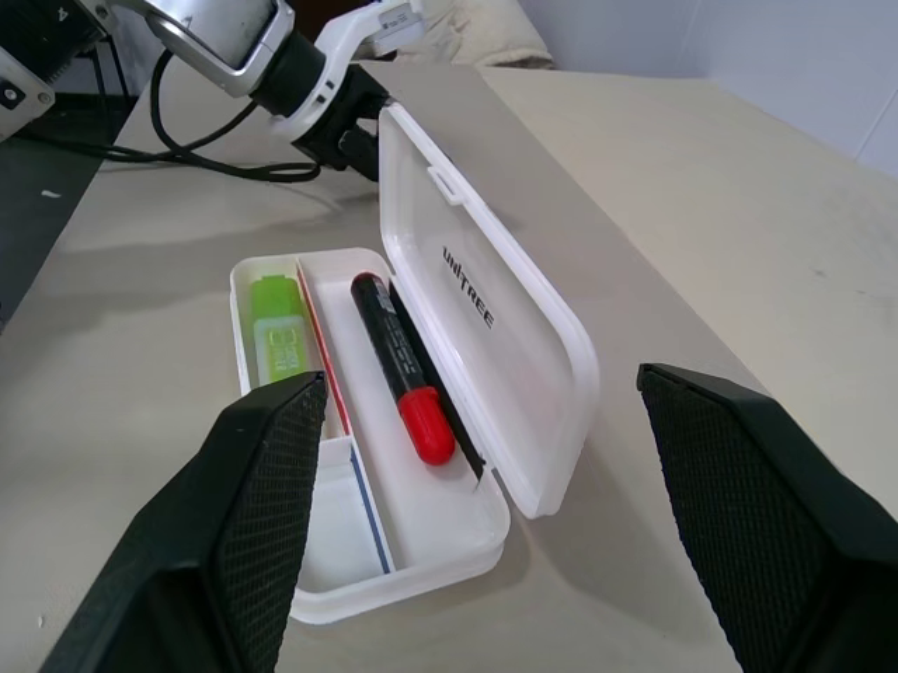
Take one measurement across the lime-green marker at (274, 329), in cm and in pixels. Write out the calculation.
Physical span ≈ 2.4 cm
Endpoints: (254, 331), (304, 327)
Span in pixels = √((304 - 254)² + (331 - 327)²) = 50 px
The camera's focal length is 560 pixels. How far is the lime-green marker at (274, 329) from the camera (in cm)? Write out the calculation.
Depth = focal length · physical span / span in pixels = 560 · 2.4 / 50 = 26.9 cm
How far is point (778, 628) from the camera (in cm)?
6.3
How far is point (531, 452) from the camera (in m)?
0.196
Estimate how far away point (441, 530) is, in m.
0.215
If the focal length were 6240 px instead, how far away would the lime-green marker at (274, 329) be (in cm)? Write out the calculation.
Depth = focal length · physical span / span in pixels = 6240 · 2.4 / 50 = 299.5 cm
